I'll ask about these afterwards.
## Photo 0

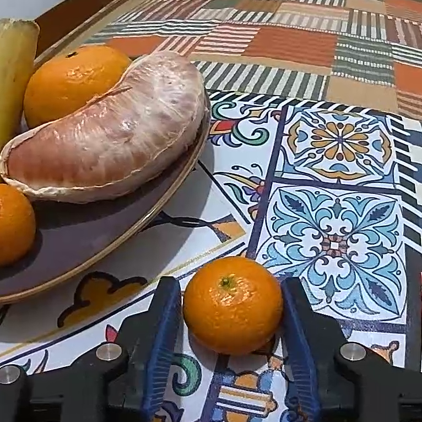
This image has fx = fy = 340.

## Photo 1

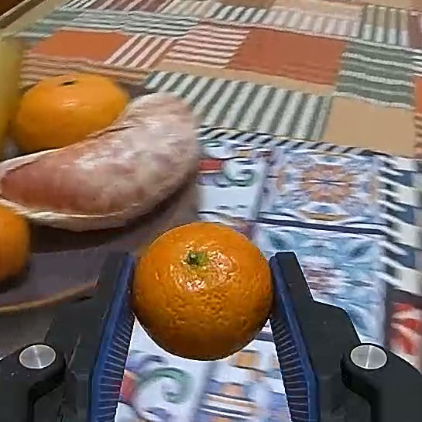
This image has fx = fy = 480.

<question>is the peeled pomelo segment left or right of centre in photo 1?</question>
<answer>left</answer>
